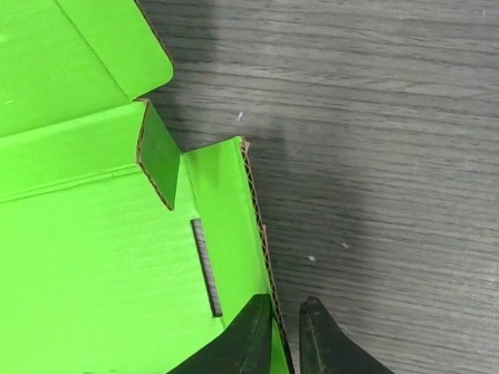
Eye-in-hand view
how far in front of the tool tip is the box seen at [46, 249], along the approach Something like 3 cm.
to reach the box seen at [46, 249] do the jaws go right? Answer yes or no. No.
